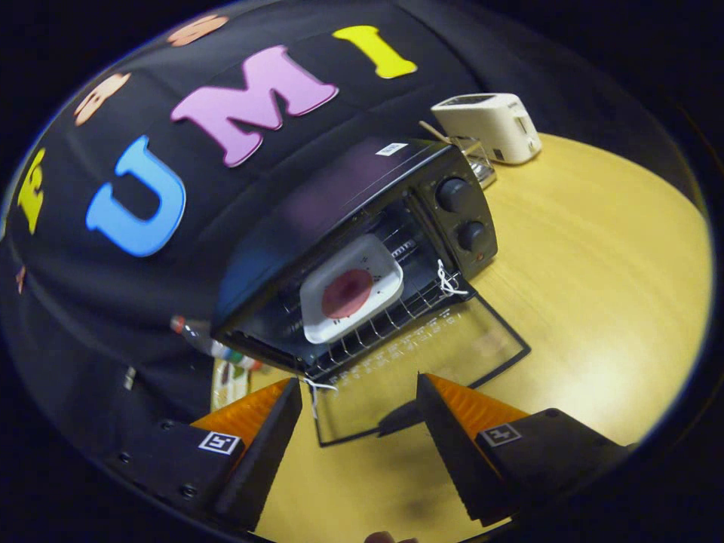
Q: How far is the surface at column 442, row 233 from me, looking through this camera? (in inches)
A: 8.8
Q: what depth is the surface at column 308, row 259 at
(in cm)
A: 19.4
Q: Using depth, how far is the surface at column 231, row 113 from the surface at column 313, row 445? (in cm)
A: 78.5
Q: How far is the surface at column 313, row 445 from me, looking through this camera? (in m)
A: 0.242
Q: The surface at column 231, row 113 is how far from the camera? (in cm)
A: 40.3
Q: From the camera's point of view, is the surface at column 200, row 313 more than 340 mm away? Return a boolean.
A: True
